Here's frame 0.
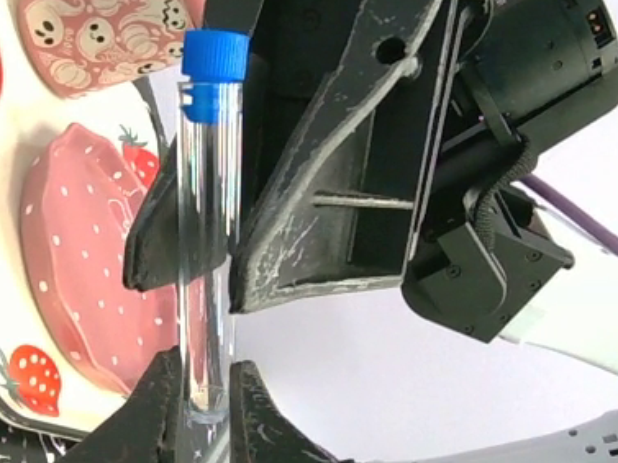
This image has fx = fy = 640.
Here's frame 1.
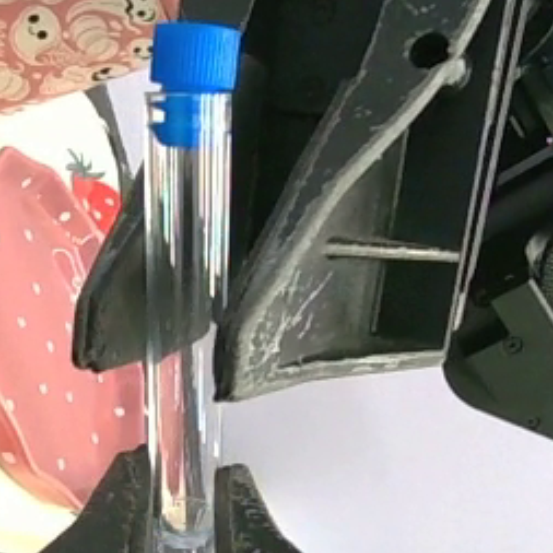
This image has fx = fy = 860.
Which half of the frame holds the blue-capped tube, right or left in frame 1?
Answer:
left
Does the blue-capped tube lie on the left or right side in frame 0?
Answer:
left
